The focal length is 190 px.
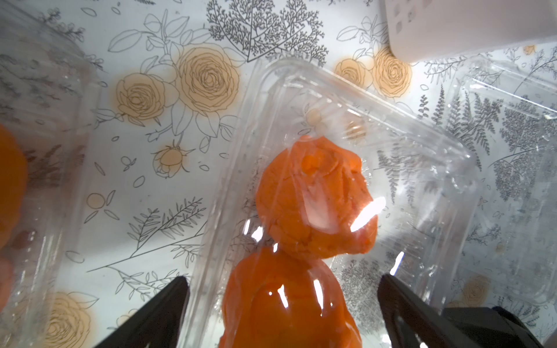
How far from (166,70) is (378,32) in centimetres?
15.9

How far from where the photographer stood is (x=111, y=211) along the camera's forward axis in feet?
0.395

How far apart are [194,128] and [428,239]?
8.85 inches

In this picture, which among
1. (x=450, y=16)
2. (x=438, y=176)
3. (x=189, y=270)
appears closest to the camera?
(x=450, y=16)

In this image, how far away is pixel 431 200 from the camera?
185 mm

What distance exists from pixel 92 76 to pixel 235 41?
0.085 meters

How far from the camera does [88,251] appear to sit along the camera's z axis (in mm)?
119

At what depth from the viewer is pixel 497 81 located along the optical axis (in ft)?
0.636

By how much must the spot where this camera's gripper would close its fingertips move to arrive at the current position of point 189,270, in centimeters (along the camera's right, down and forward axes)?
(-6.3, 1.3, 4.0)

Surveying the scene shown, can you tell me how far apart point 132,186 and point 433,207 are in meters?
0.247

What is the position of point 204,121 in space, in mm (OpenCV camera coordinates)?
(-51, -32, 130)

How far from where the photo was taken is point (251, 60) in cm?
13.4

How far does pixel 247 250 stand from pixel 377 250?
0.377 ft

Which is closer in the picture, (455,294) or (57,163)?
(57,163)

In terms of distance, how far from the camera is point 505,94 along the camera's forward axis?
0.198m

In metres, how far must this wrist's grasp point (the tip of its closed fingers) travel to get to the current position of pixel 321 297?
0.021

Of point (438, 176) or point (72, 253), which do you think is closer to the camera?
point (72, 253)

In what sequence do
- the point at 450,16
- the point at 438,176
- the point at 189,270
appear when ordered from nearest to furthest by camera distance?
the point at 450,16, the point at 189,270, the point at 438,176

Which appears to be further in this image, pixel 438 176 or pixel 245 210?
pixel 438 176

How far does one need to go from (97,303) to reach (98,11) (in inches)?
6.44

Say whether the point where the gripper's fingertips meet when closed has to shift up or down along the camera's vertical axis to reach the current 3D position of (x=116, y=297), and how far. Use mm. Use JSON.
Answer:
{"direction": "down", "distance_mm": 24}

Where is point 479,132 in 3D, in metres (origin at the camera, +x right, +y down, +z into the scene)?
(0.196, -0.037, 0.193)

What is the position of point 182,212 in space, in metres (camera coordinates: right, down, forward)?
(-0.066, 0.025, 0.131)

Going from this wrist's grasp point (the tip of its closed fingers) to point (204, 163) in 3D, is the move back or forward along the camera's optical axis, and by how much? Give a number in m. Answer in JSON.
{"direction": "forward", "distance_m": 0.036}

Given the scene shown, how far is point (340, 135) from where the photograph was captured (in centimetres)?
15.5

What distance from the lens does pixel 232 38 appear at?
0.426 feet

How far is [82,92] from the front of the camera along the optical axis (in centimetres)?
11.2
